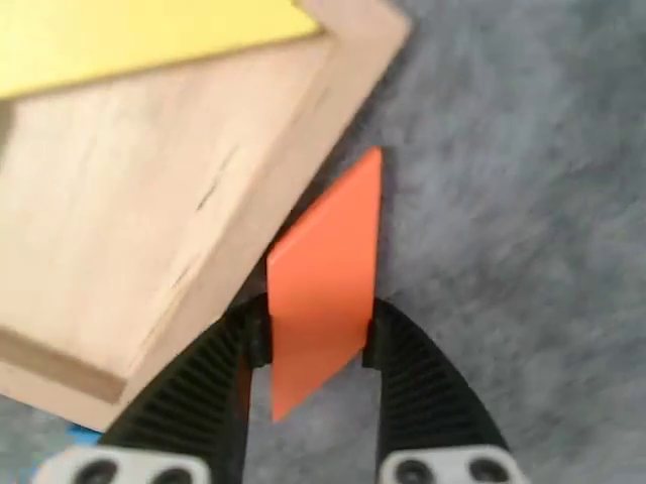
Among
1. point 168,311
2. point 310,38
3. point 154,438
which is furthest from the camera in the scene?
point 168,311

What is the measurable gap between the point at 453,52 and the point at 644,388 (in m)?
0.126

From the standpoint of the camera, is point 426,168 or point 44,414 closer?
point 426,168

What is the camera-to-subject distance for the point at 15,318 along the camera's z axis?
4.96 inches

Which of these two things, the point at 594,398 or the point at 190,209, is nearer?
the point at 190,209

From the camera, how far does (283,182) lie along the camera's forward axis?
11.0 cm

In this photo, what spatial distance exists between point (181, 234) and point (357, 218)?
1.83 inches

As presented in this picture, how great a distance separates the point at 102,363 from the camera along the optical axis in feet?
0.439

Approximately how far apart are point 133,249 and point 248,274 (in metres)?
0.031

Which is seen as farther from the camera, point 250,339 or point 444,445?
point 250,339

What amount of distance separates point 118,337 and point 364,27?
0.104 m

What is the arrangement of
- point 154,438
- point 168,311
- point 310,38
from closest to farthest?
point 154,438, point 310,38, point 168,311

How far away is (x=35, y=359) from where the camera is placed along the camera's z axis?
12.7 centimetres

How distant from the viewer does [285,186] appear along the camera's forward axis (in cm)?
11.0

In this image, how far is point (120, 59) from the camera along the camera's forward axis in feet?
0.311

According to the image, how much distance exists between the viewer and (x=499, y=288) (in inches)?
5.04

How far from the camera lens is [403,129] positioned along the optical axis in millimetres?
108

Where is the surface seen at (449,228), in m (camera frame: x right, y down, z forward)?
(0.034, -0.002, 0.119)

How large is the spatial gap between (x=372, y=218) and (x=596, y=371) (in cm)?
9.3

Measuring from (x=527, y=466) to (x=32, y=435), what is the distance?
16.2 centimetres

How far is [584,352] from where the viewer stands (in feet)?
0.458

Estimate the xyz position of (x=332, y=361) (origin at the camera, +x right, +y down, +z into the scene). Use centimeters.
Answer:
(0.4, 3.3, 12.4)

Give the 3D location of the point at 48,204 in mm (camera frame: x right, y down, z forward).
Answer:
(-66, -8, 114)
